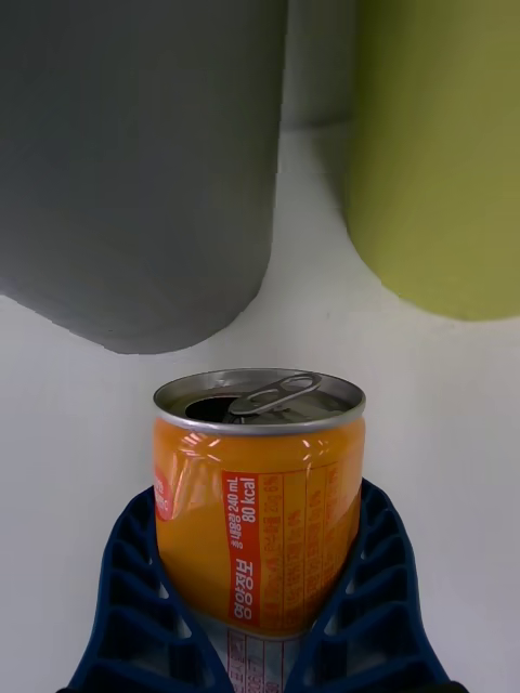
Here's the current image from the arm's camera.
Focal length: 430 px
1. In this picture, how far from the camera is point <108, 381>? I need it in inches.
approx. 10.5 inches
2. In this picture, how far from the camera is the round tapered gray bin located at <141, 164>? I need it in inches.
approx. 4.6 inches
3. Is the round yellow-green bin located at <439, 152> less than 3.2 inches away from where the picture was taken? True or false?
false
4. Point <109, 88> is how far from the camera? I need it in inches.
approx. 3.5 inches
